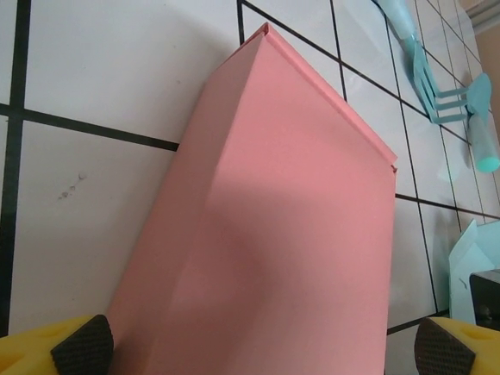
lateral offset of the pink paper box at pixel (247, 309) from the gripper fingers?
Left by 0.5 centimeters.
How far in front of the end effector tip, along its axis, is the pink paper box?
0.8 centimeters.
